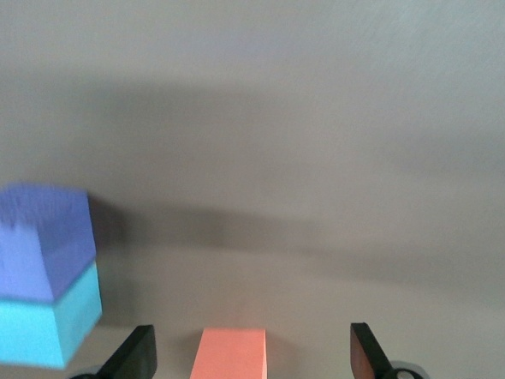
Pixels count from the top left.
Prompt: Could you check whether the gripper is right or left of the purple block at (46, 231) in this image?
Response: right

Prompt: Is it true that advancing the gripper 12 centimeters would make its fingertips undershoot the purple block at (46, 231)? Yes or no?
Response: No

